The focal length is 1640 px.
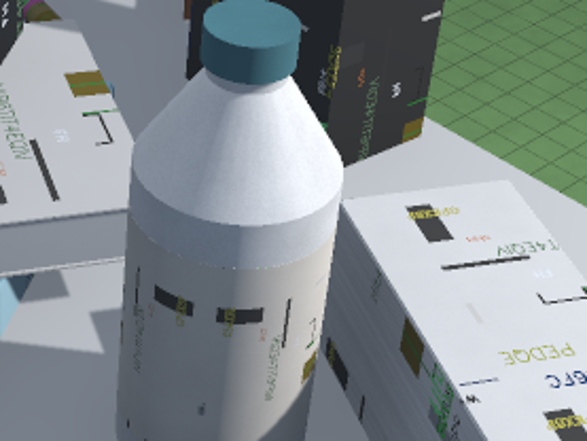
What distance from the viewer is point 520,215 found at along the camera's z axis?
60.9 cm

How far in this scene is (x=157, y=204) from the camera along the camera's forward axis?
0.510 m

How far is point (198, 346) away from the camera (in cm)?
53.3

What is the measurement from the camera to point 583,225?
72.7 cm

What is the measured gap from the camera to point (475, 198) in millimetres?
614

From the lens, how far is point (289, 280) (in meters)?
0.523
